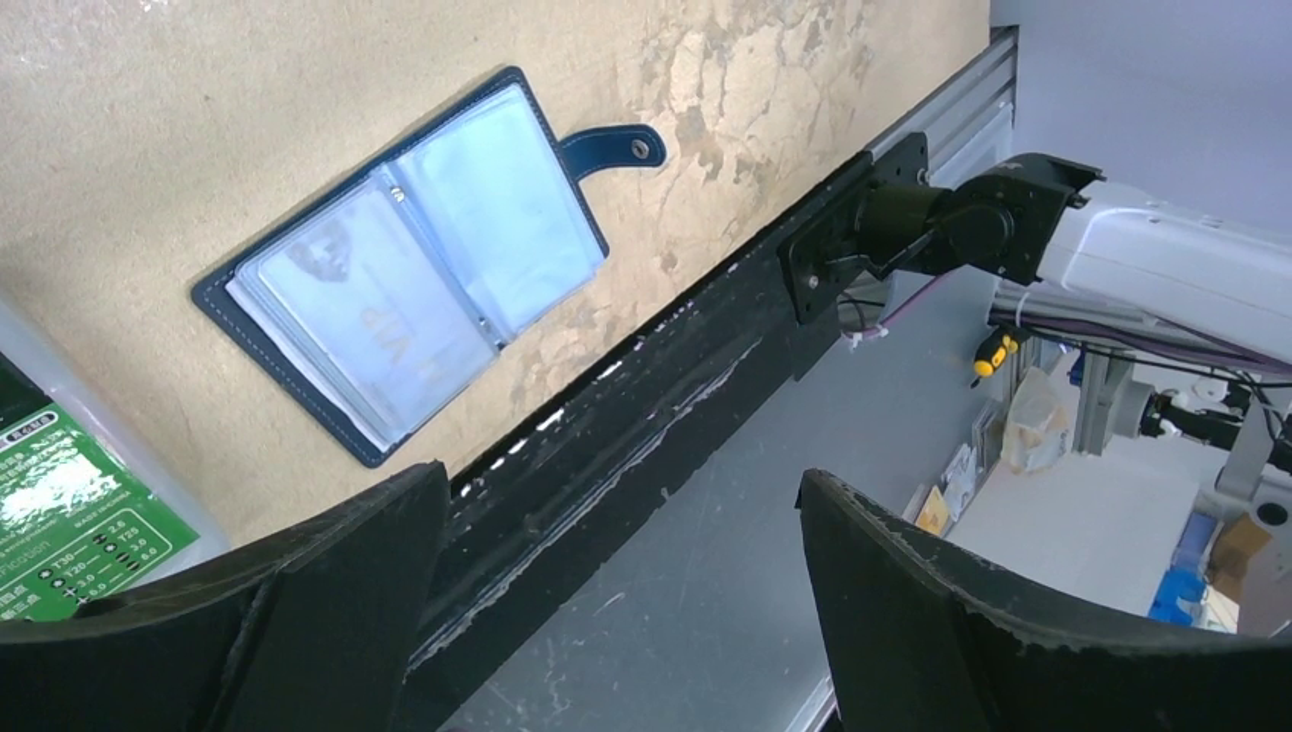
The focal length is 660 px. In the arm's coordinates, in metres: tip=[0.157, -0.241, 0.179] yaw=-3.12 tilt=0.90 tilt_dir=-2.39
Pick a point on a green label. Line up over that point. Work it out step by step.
Green label: pixel (92, 532)
Going straight down, the gripper lands at: (354, 342)
Gap right in the image ≈ -0.091 m
Gap up in the image ≈ -0.035 m
Image right, in the arm's axes = (cos(yaw), sin(yaw)) = (cos(-3.12), sin(-3.12)) = (-1.000, -0.022)
Image up, in the arm's axes = (-sin(yaw), cos(yaw)) = (0.022, -1.000)
Move = gap right × image right + gap up × image up = -0.091 × (-1.000, -0.022) + (-0.035) × (0.022, -1.000) = (0.090, 0.037) m
Goal = tip + move = (0.157, -0.241) + (0.090, 0.037) = (0.247, -0.204) m
Distance to move = √(0.090² + 0.037²) = 0.097 m
Lined up before moving (within 0.02 m)? 0.097 ≥ 0.02, so no
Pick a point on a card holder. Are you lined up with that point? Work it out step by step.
Card holder: pixel (374, 304)
Going straight down, the gripper lands at: (354, 342)
Gap right in the image ≈ 0.009 m
Gap up in the image ≈ 0.015 m
Image right, in the arm's axes = (cos(yaw), sin(yaw)) = (cos(-3.12), sin(-3.12)) = (-1.000, -0.022)
Image up, in the arm's axes = (-sin(yaw), cos(yaw)) = (0.022, -1.000)
Move = gap right × image right + gap up × image up = 0.009 × (-1.000, -0.022) + 0.015 × (0.022, -1.000) = (-0.009, -0.015) m
Goal = tip + move = (0.157, -0.241) + (-0.009, -0.015) = (0.148, -0.256) m
Distance to move = √((-0.009)² + (-0.015)²) = 0.017 m
Lined up (within 0.02 m)? 0.017 < 0.02, so yes
